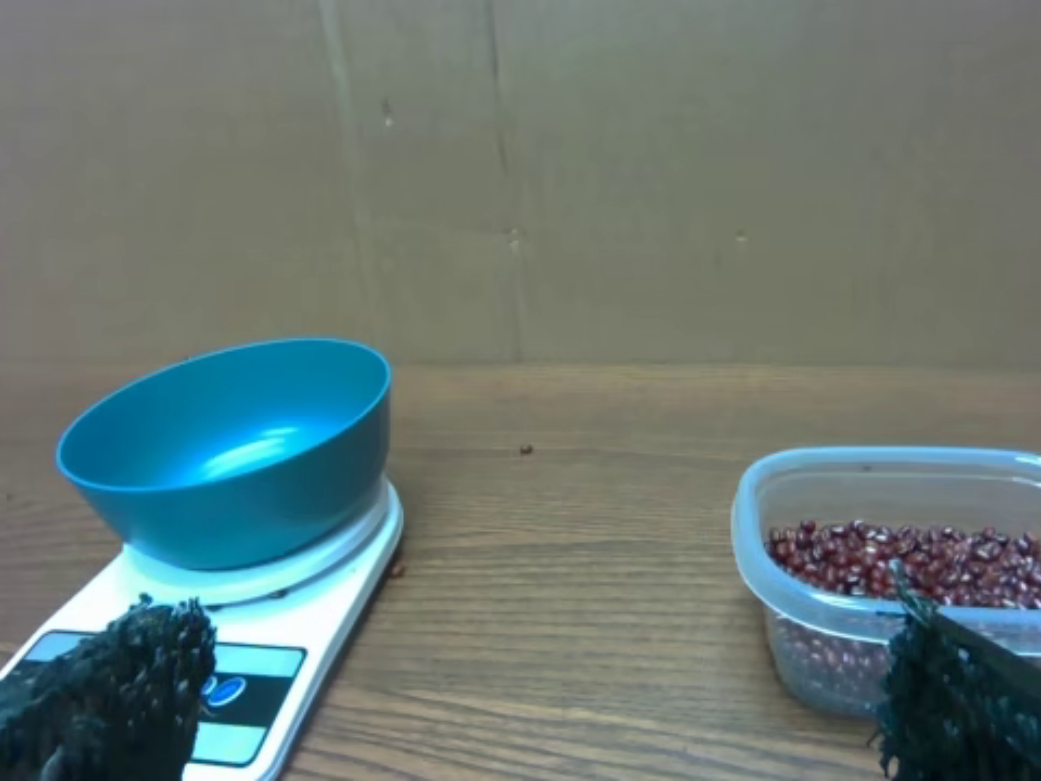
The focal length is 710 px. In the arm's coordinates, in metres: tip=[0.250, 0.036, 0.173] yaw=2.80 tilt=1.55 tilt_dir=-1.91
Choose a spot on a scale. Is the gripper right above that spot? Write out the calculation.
Scale: pixel (285, 606)
Spot straight below the gripper: below the image
Gap right in the image ≈ -0.144 m
Gap up in the image ≈ 0.189 m
Image right, in the arm's axes = (cos(yaw), sin(yaw)) = (cos(2.80), sin(2.80)) = (-0.942, 0.335)
Image up, in the arm's axes = (-sin(yaw), cos(yaw)) = (-0.335, -0.942)
Move = gap right × image right + gap up × image up = -0.144 × (-0.942, 0.335) + 0.189 × (-0.335, -0.942) = (0.072, -0.226) m
Goal = tip + move = (0.250, 0.036) + (0.072, -0.226) = (0.322, -0.190) m
Distance to move = √(0.072² + (-0.226)²) = 0.237 m
Lined up (within 0.02 m)? 0.237 ≥ 0.02, so no
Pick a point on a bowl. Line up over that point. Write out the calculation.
Bowl: pixel (226, 454)
Spot straight below the gripper: below the image
Gap right in the image ≈ -0.216 m
Gap up in the image ≈ 0.302 m
Image right, in the arm's axes = (cos(yaw), sin(yaw)) = (cos(2.80), sin(2.80)) = (-0.942, 0.335)
Image up, in the arm's axes = (-sin(yaw), cos(yaw)) = (-0.335, -0.942)
Move = gap right × image right + gap up × image up = -0.216 × (-0.942, 0.335) + 0.302 × (-0.335, -0.942) = (0.102, -0.357) m
Goal = tip + move = (0.250, 0.036) + (0.102, -0.357) = (0.352, -0.321) m
Distance to move = √(0.102² + (-0.357)²) = 0.371 m
Lined up to begin with (within 0.02 m)? 0.371 ≥ 0.02, so no
